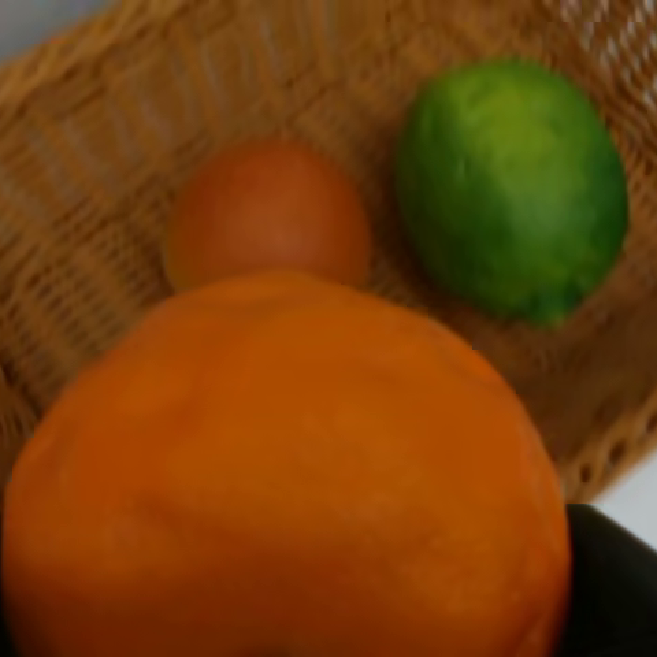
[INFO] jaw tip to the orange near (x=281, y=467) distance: 4.0 centimeters
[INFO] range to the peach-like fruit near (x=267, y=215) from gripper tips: 12.7 centimeters
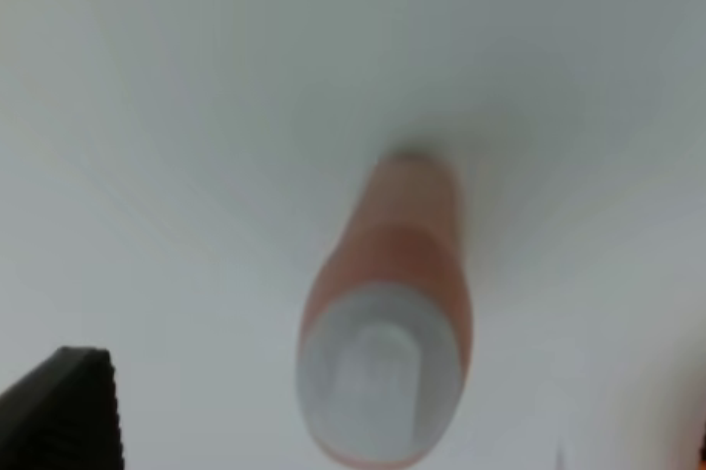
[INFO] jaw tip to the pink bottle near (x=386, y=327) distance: 4.2 centimeters
